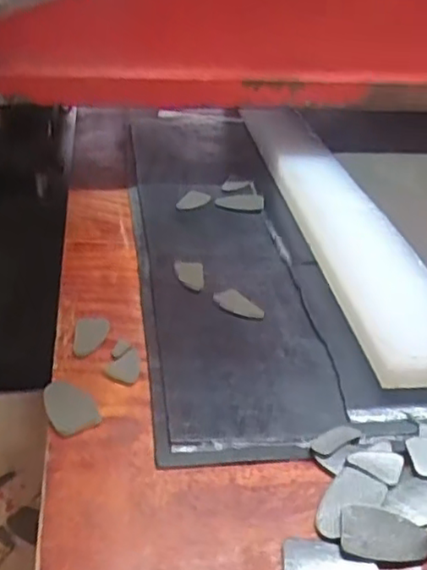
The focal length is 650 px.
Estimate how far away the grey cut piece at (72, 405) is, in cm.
40.4
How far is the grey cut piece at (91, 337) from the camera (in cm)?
46.7
